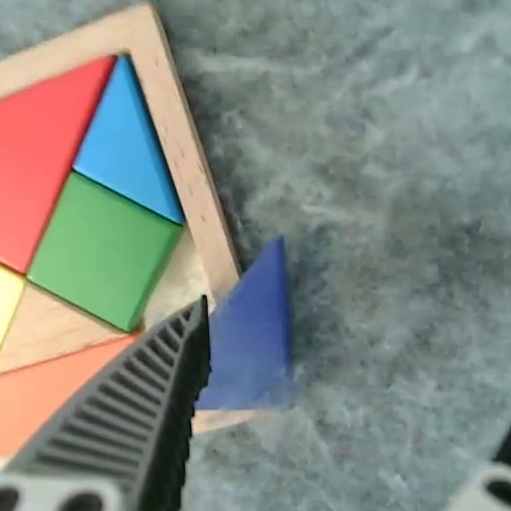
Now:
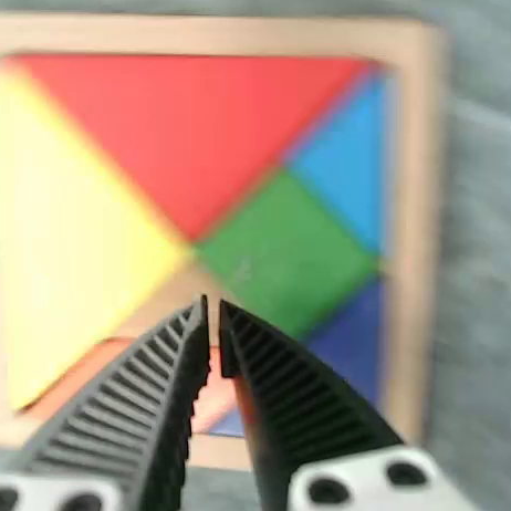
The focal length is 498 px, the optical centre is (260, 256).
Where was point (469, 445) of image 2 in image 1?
[331, 352]
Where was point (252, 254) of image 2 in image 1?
[71, 261]
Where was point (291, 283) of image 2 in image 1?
[112, 272]
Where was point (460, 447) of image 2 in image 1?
[324, 357]
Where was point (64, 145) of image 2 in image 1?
out of view
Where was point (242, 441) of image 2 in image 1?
hidden
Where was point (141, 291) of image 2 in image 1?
out of view
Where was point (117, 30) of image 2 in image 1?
out of view
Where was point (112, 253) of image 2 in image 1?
out of view
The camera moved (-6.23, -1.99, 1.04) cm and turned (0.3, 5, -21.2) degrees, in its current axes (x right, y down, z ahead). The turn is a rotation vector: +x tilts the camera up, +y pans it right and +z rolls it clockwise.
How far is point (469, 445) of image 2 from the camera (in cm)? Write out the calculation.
Same point in image 1: (331, 352)
Lens distortion: small
Without the rotation = (331, 352) rotated by (-0.3, -5, 21.2) degrees = (248, 365)
Disparity in x = 248 - 469 = -221 px
Pixels from centre = 248 - 260 = -12 px
Depth = (focal length * move right - pixels from centre * move ahead) / disparity = (498 * (-6.23) - (-12) * 1.04) / (-221) = (-3102.54 - (-12.48)) / (-221) = -3090.06 / (-221) = 14.0 cm
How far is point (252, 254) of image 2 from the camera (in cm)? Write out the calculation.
Same point in image 1: (71, 261)
Lens distortion: small
Without the rotation = (71, 261) rotated by (-0.3, -5, 21.2) degrees = (32, 184)
Disparity in x = 32 - 252 = -220 px
Pixels from centre = 32 - 260 = -228 px
Depth = (focal length * move right - pixels from centre * move ahead) / disparity = (498 * (-6.23) - (-228) * 1.04) / (-220) = (-3102.54 - (-237.12)) / (-220) = -2865.42 / (-220) = 13.0 cm
